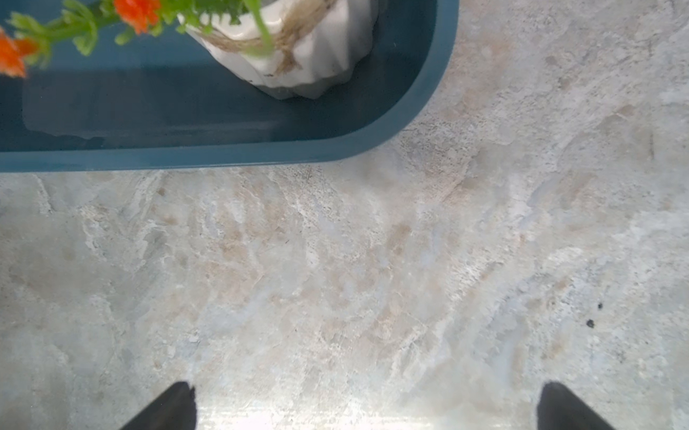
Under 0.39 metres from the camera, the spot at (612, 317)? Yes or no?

yes

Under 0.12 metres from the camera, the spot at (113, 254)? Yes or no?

no

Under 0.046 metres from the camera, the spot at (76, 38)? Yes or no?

no

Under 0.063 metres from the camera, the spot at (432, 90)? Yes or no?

no

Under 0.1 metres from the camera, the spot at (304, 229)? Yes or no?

no

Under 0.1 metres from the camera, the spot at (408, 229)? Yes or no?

no

